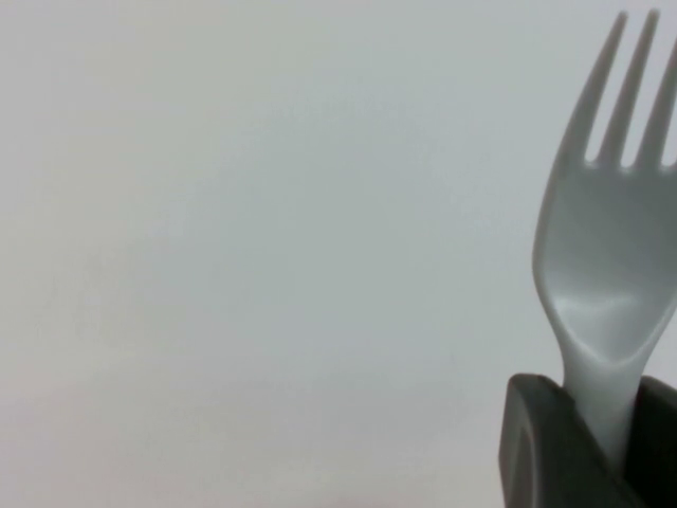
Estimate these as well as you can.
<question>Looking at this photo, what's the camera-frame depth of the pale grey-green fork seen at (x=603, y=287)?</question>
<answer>Roughly 0.13 m</answer>
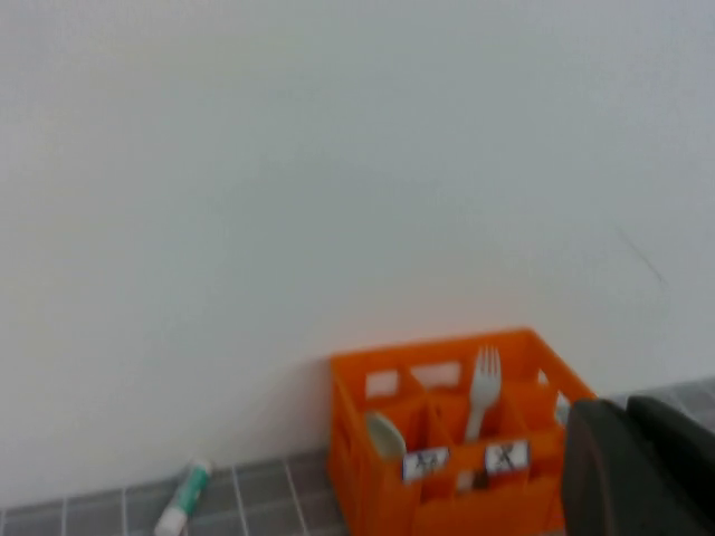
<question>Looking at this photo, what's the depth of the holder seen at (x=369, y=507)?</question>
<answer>Roughly 0.52 m</answer>
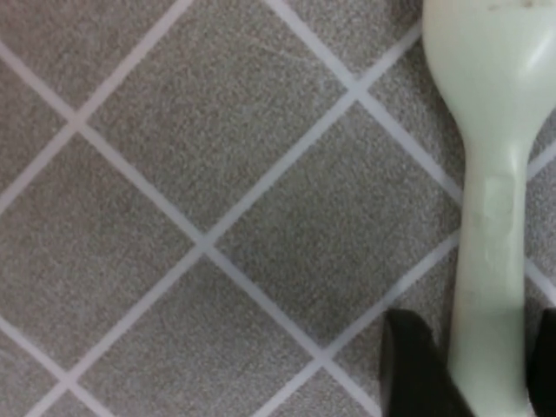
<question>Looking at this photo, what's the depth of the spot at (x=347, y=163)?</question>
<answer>Roughly 0.12 m</answer>
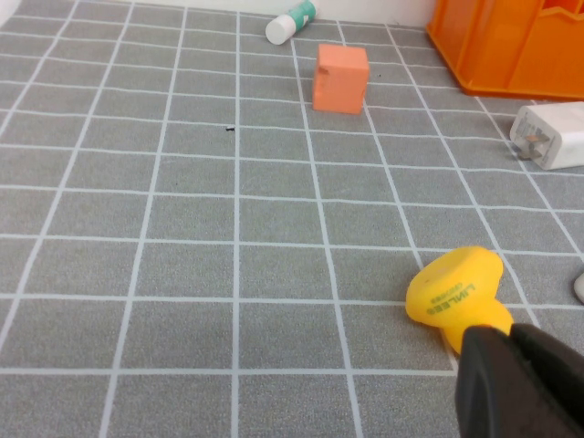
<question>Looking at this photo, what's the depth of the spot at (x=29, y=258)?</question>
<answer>Roughly 0.28 m</answer>
